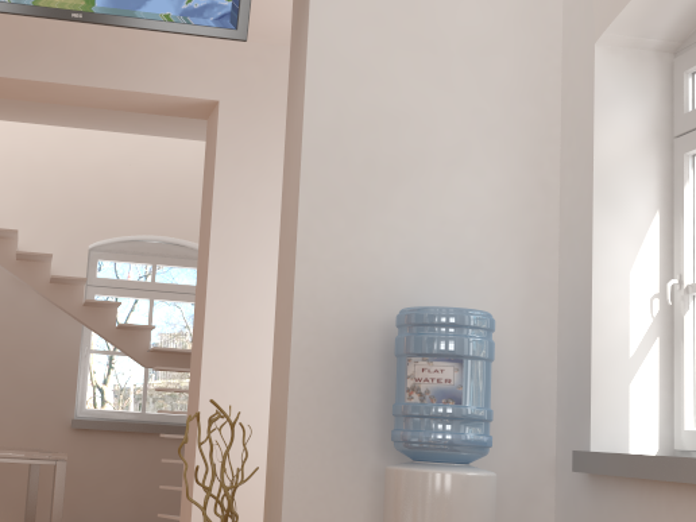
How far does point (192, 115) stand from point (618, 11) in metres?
3.60

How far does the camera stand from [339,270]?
15.9 ft

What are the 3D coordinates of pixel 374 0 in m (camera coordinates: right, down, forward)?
(0.11, -1.10, 5.03)

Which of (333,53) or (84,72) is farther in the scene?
(84,72)

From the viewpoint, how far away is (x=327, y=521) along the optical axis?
15.4 ft

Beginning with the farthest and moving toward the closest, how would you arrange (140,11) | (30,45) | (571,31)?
1. (30,45)
2. (571,31)
3. (140,11)

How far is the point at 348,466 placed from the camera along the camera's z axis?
15.6 ft

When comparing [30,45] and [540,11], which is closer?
[540,11]

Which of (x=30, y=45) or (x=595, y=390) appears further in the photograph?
(x=30, y=45)

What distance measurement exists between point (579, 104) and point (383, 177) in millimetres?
862

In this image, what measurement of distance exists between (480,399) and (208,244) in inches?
123

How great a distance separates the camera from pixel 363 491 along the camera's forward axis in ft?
15.6

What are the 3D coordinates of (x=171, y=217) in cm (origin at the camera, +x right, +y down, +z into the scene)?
(-165, -40, 1114)

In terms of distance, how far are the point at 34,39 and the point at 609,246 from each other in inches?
153

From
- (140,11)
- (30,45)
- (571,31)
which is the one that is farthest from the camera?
(30,45)

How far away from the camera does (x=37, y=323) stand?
10690 millimetres

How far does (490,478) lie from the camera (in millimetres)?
4456

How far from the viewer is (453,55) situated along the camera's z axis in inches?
200

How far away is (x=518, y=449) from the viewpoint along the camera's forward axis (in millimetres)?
4935

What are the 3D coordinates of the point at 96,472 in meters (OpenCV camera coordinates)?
(-2.26, 1.91, 10.67)

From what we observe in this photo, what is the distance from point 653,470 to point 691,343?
80 centimetres

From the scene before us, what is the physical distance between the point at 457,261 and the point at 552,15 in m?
1.17

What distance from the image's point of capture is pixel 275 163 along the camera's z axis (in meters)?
7.37
